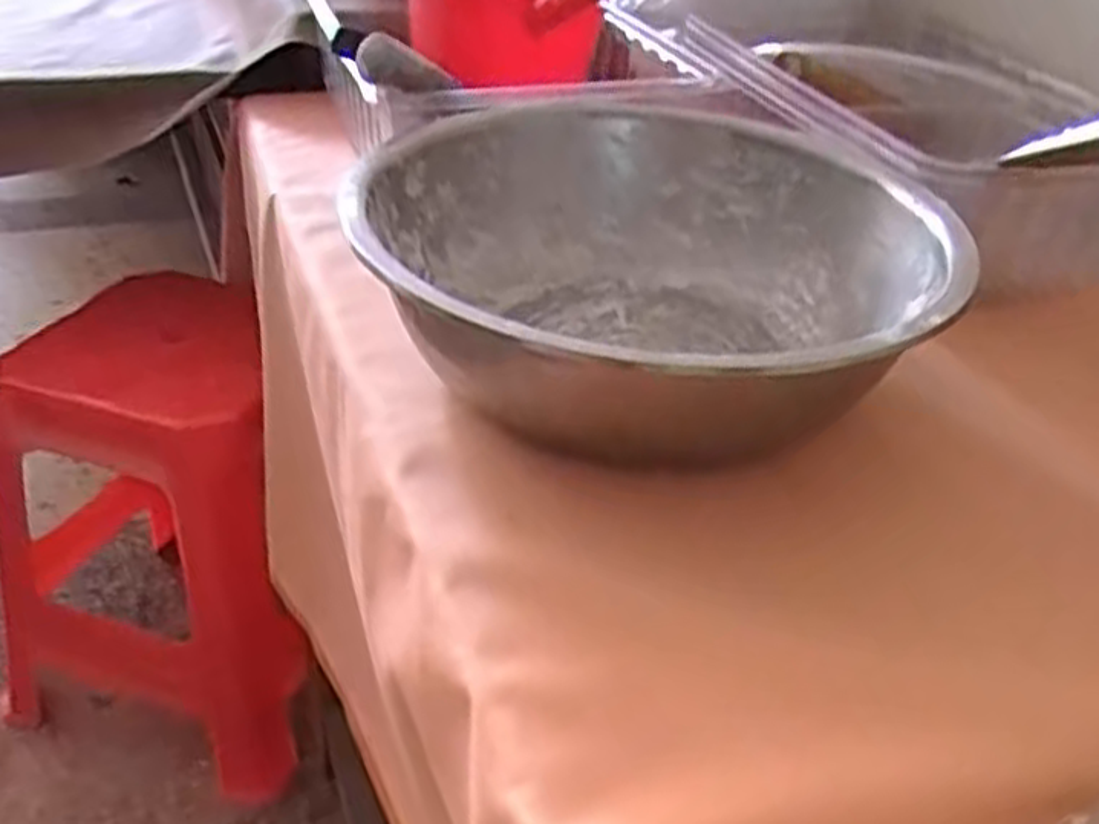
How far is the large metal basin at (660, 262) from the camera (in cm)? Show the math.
Edges: (338, 222), (977, 286)
Physical size ≈ 37.6 cm
Size in pixels = √((977 − 338)² + (286 − 222)²) = 642 px
Focal length ≈ 1020 px
Depth = focal length × physical size ÷ size in pixels = 1020 × 37.6 ÷ 642 = 59.7 cm
